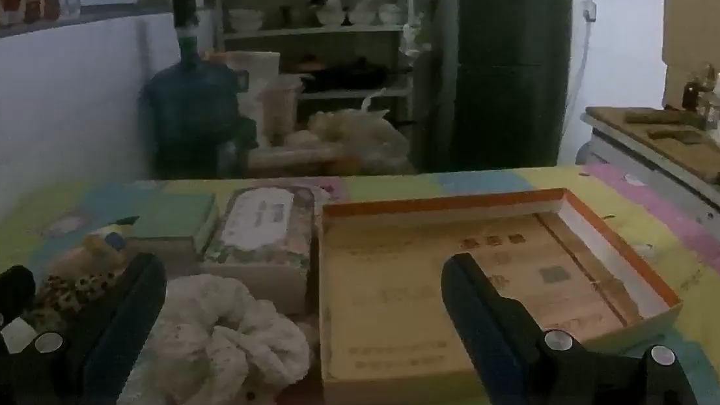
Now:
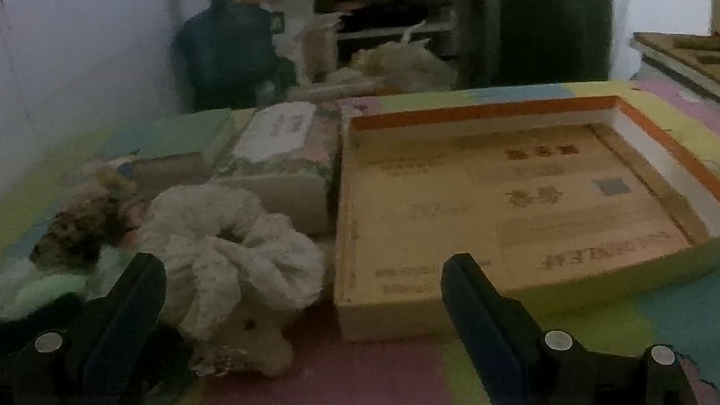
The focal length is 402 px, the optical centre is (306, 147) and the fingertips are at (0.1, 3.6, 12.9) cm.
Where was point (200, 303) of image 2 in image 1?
[215, 380]
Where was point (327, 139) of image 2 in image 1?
[305, 229]
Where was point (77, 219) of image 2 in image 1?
[77, 291]
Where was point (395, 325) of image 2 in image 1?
[371, 397]
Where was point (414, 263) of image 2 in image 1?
[383, 343]
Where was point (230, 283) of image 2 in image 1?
[241, 363]
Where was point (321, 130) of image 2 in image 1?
[300, 220]
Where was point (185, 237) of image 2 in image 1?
[192, 326]
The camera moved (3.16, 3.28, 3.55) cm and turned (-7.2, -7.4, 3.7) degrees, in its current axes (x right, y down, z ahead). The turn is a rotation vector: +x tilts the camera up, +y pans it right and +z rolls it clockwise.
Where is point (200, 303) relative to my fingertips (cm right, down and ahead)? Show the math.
In image 1: (215, 380)
Lens distortion: noticeable, but triangulation still works here
Without the rotation = (215, 380) rotated by (7.2, 7.4, -3.7) degrees = (285, 317)
Shift in x = 285 - 200 = 85 px
Pixels from centre = 285 - 306 = -21 px
Depth = (focal length · move right - pixels from centre · move ahead) / shift = (402 · 3.16 - (-21) · 3.55) / 85 = (1270.32 - (-74.55)) / 85 = 1344.87 / 85 = 15.8 cm
Right of the camera ≈ -4.5 cm
Down from the camera ≈ 6.6 cm
From the fingertips = (right, down, depth) - fingertips = (-4.5, 6.6, 15.8) - (0.1, 3.6, 12.9) = (-4.6, 3.0, 2.9) cm
Is that point where the fingertips would close? no
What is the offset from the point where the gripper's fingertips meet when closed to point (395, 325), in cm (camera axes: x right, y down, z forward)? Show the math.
In image 1: (371, 397)
Lens distortion: too large to triangulate
Estimated depth ≈ 18.5 cm
Right of the camera ≈ 4.5 cm
Down from the camera ≈ 9.0 cm
From the fingertips = (right, down, depth) - fingertips = (4.5, 9.0, 18.5) - (0.1, 3.6, 12.9) = (4.4, 5.4, 5.6) cm
Is that point where the fingertips would close? no
